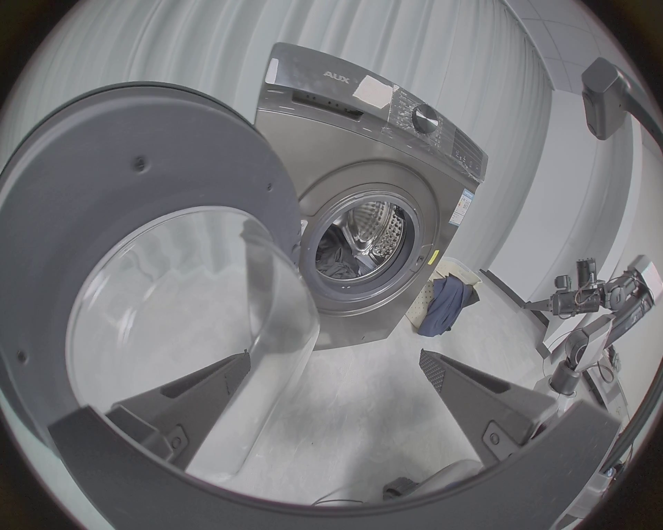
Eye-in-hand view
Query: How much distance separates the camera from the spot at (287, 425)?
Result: about 42 cm
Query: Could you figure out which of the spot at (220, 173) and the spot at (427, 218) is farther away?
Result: the spot at (427, 218)
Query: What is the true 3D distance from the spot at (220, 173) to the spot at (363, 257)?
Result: about 71 cm
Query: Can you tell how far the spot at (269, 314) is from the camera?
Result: about 29 cm
